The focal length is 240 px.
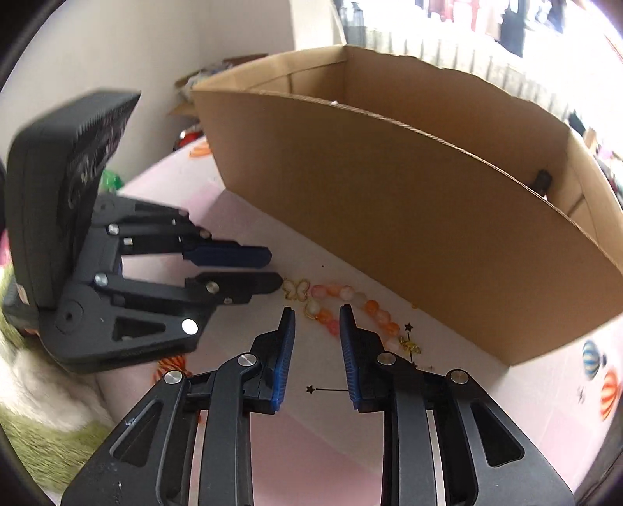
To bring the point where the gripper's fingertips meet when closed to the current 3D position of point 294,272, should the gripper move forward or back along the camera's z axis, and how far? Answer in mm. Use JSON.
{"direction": "forward", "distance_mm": 43}

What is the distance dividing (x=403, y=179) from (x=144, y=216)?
0.158 metres

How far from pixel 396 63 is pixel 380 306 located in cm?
26.3

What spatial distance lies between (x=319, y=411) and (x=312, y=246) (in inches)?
4.61

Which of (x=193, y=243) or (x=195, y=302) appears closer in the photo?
(x=195, y=302)

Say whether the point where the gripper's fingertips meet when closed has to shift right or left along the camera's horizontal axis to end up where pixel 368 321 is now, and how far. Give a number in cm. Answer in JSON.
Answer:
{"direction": "right", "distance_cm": 3.1}

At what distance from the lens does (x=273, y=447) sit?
0.105 m

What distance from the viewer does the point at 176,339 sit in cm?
8.8

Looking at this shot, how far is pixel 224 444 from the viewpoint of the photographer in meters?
0.040

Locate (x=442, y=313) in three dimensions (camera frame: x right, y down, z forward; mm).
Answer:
(78, 37, 133)

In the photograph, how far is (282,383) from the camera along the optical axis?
70 mm

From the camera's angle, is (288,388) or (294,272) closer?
(288,388)

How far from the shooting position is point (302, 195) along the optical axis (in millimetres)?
146

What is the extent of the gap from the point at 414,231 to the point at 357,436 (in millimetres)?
118

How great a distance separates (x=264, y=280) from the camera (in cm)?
14.5

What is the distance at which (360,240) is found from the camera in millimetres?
139

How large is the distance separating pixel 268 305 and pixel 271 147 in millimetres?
102

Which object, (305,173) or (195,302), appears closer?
(195,302)

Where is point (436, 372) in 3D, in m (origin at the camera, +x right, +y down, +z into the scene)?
(0.074, 0.074, 0.125)

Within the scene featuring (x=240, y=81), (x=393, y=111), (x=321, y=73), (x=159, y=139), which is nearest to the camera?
(x=240, y=81)

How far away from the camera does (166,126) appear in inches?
37.09

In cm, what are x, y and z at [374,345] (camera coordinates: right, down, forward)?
(2.1, 3.4, 8.5)

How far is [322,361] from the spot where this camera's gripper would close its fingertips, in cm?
2.9

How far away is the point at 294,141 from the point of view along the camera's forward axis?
0.113 m

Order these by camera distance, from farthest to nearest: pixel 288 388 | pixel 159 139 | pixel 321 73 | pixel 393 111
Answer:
pixel 159 139
pixel 393 111
pixel 321 73
pixel 288 388

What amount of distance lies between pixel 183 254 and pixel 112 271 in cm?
5.0

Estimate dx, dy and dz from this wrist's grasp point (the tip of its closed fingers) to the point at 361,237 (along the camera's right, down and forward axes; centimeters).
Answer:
(2.4, -4.7, 0.7)
